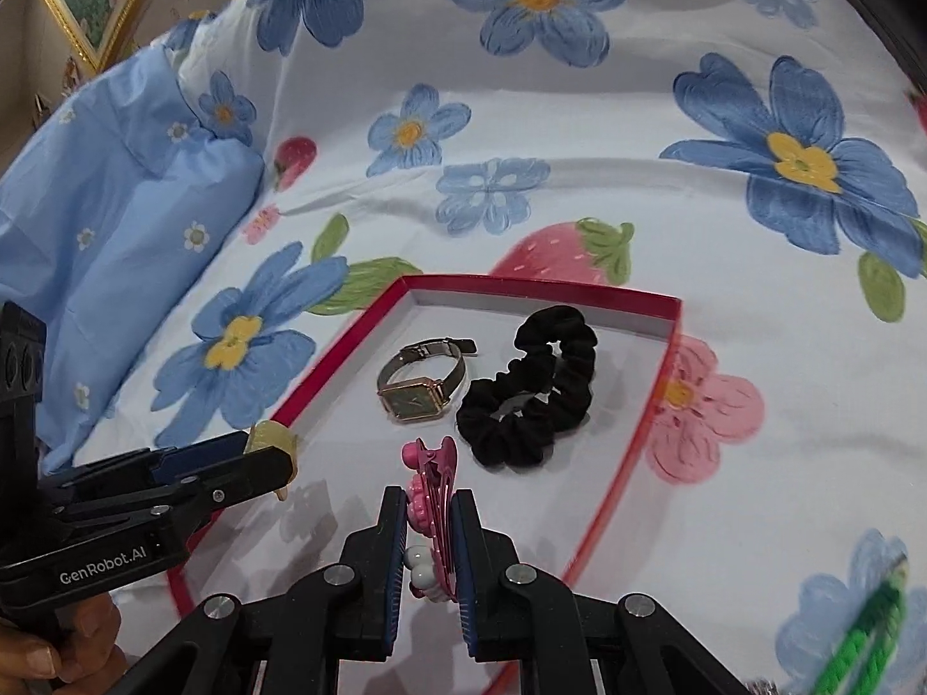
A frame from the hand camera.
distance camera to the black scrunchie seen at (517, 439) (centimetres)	18.0
